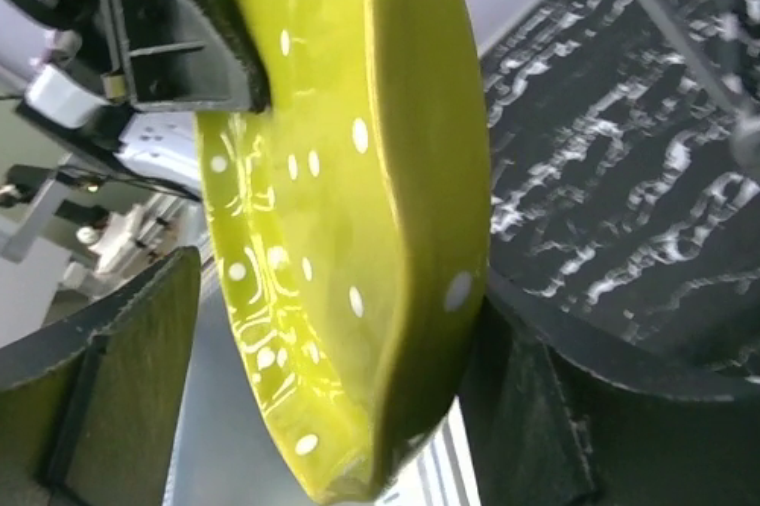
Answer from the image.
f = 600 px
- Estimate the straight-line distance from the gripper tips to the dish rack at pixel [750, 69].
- The dish rack is 337 mm away.
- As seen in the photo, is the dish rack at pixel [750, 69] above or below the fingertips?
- In the photo, the dish rack at pixel [750, 69] is above the fingertips.
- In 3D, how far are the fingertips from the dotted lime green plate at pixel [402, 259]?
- I'd put it at 63 mm.
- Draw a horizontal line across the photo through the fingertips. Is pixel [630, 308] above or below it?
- Pixel [630, 308] appears below the fingertips in the photo.
